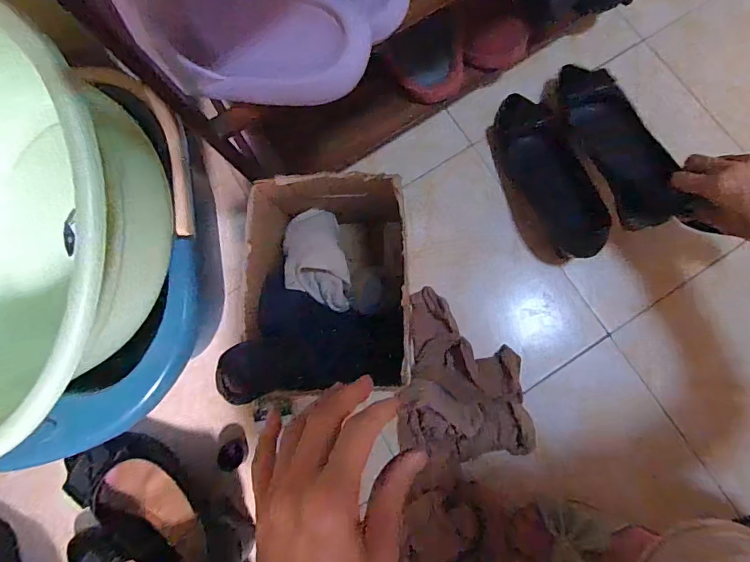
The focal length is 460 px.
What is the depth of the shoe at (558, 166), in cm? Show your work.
Edge pixels: (503, 100), (598, 254)
Real size across the view ≈ 22.8 cm
Size in pixels = √((598 − 503)² + (254 − 100)²) = 181 px
Distance from the camera = focal length × real size / size in pixels = 460 × 22.8 / 181 = 57.9 cm
